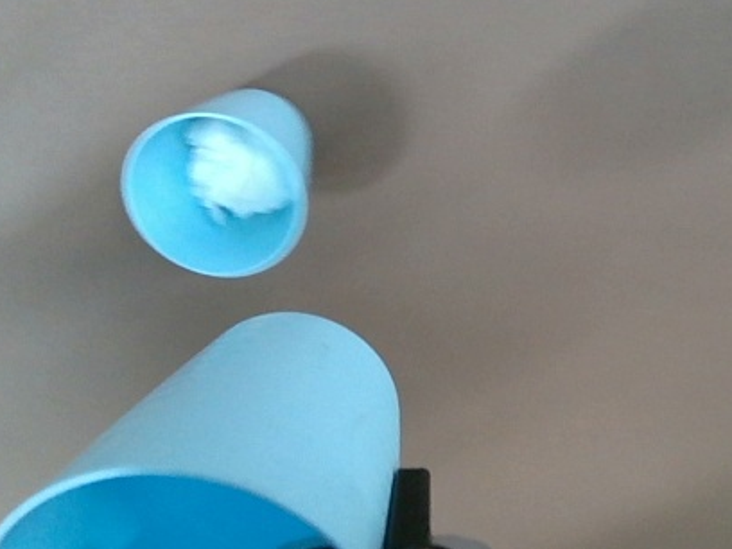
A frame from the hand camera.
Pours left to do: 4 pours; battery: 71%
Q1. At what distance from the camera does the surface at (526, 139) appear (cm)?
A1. 35.2

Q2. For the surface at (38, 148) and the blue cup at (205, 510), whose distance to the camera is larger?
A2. surface at (38, 148)

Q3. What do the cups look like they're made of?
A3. They look like they're made of plastic.

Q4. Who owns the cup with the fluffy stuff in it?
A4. I can't tell from the photo who owns it.

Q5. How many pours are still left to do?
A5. 4 pours

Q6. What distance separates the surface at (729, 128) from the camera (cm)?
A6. 33.9

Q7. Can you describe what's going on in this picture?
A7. Two light blue cups are seen from above over a plain brownish-grey surface. The one nearer the top holds a fluffy white clump, while the other is at the lower left beside a black piece at the bottom edge that is probably part of the gripper.

